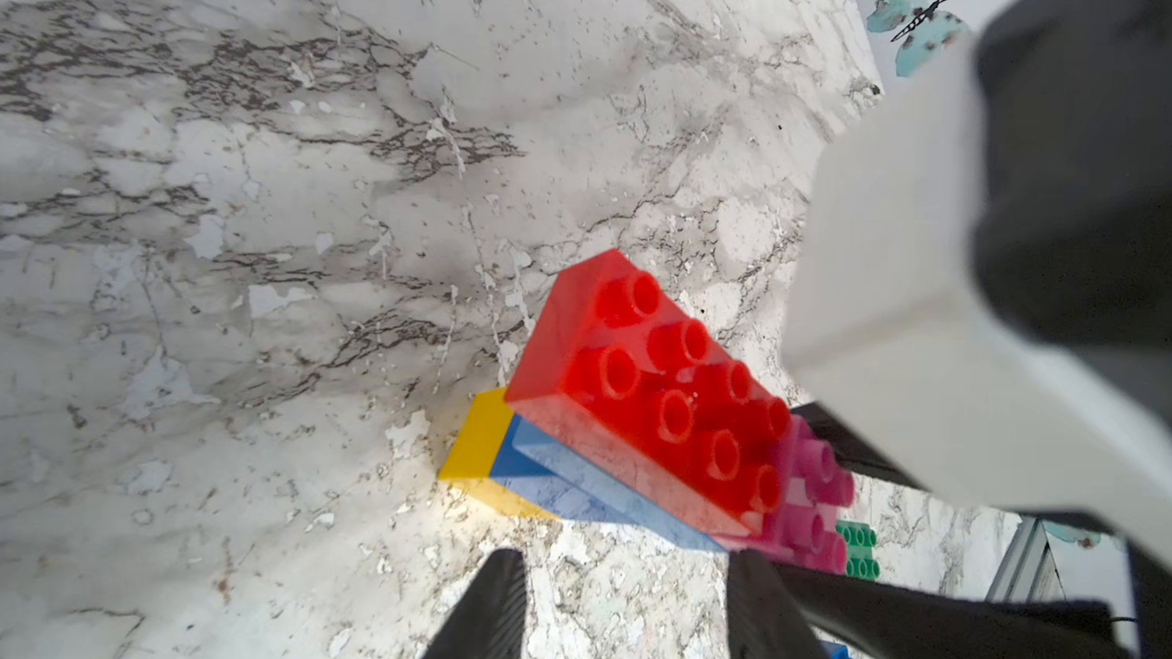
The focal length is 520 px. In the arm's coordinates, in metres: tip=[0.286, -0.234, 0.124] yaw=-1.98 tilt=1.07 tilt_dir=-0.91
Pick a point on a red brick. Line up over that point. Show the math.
Red brick: pixel (644, 393)
Where the gripper would land: (396, 547)
Error right in the picture ≈ -0.001 m
Error up in the picture ≈ 0.028 m
Picture right, in the arm's axes = (cos(yaw), sin(yaw)) = (cos(-1.98), sin(-1.98)) = (-0.398, -0.917)
Picture up, in the arm's axes = (-sin(yaw), cos(yaw)) = (0.917, -0.398)
Move = error right * picture right + error up * picture up = -0.001 * (-0.398, -0.917) + 0.028 * (0.917, -0.398) = (0.026, -0.010) m
New position = tip + move = (0.286, -0.234) + (0.026, -0.010) = (0.312, -0.244) m
Distance to move = sqrt(0.026^2 + (-0.010)^2) = 0.028 m
Already lined up (within 0.02 m)? 0.028 >= 0.02, so no
